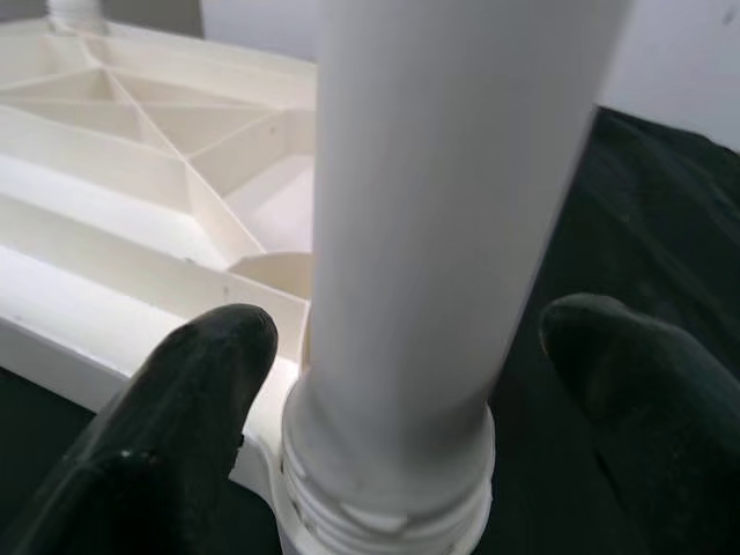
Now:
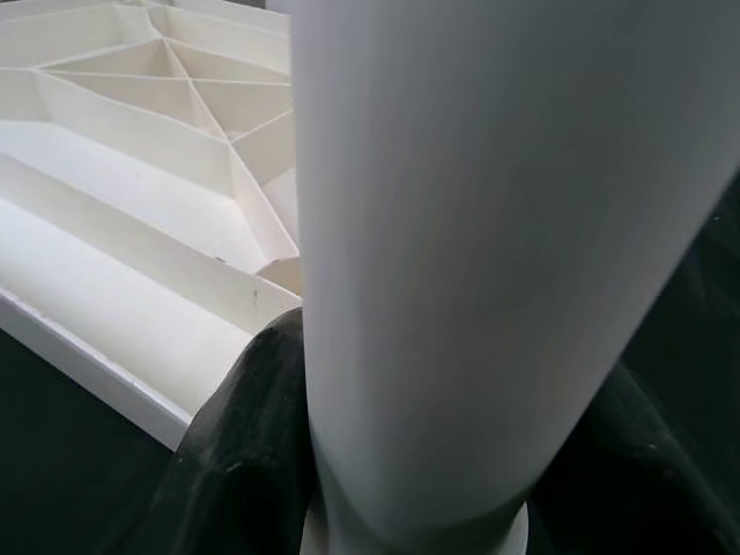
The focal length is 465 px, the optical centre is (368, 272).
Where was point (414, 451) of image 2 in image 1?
[424, 328]
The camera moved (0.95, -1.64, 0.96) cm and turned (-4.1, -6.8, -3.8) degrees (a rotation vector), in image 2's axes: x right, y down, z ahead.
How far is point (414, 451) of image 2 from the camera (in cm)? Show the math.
Same point in image 1: (424, 328)
Lens distortion: small
Without the rotation = (424, 328) rotated by (4.1, 6.8, 3.8) degrees = (478, 301)
Parallax in y = 301 − 451 = -150 px
Pixels from centre = 301 − 272 = 29 px
Depth = (focal length × move down − pixels from centre × move ahead) ÷ parallax = (465 × (-1.64) − 29 × 0.96) ÷ (-150) = (-762.6 − 27.84) ÷ (-150) = -790.44 ÷ (-150) = 5.3 cm
